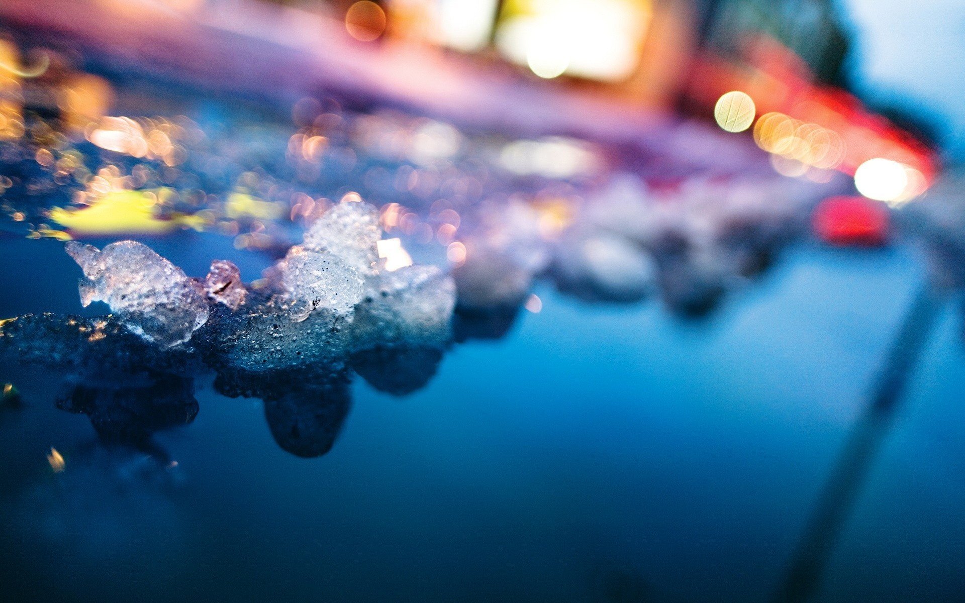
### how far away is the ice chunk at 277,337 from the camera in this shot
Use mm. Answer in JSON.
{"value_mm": 167}

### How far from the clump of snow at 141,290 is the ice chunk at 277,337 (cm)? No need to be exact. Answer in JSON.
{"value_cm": 4}

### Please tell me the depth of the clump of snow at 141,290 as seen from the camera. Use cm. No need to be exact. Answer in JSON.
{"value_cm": 16}

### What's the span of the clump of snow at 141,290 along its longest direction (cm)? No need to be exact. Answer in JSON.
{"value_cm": 4}

